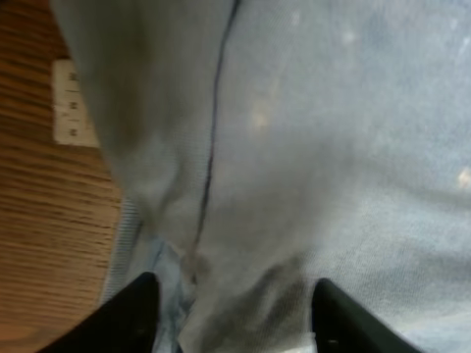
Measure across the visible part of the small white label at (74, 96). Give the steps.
Real span ≈ 2.5 cm
Opposite edges: (74, 65), (75, 144)
Span in pixels = √((75 - 74)² + (144 - 65)²) = 79 px
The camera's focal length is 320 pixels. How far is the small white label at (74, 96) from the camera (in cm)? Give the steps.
Depth = focal length · real span / span in pixels = 320 · 2.5 / 79 = 10.1 cm
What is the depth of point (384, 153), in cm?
10.9
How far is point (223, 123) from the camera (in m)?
0.096
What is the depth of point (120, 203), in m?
0.116
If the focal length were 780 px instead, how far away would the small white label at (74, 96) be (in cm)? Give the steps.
Depth = focal length · real span / span in pixels = 780 · 2.5 / 79 = 24.7 cm
